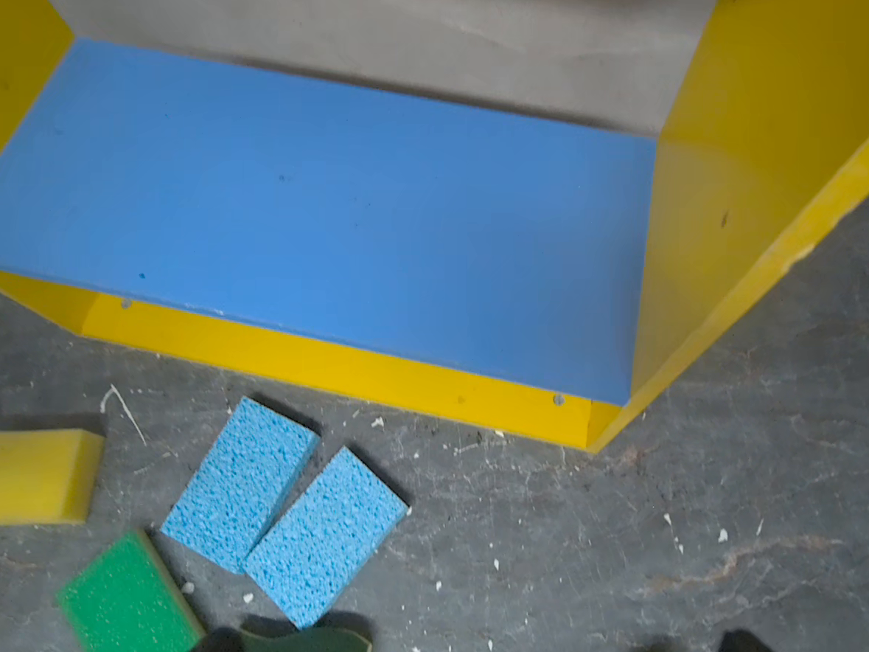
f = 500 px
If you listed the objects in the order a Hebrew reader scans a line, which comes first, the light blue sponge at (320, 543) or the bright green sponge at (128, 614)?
the light blue sponge

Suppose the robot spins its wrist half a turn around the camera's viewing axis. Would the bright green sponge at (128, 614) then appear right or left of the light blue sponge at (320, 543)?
right

